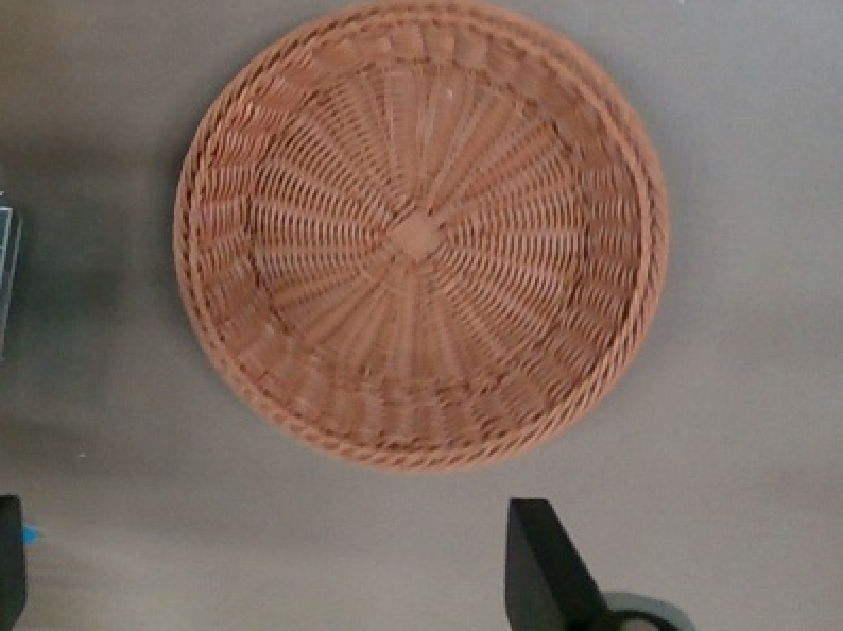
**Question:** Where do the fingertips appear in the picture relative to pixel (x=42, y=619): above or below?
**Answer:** above

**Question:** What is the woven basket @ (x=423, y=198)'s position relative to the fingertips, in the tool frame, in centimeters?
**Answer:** right by 7.2 cm / up by 2.2 cm / forward by 37.0 cm

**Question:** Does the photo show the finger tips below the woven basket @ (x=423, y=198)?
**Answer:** yes

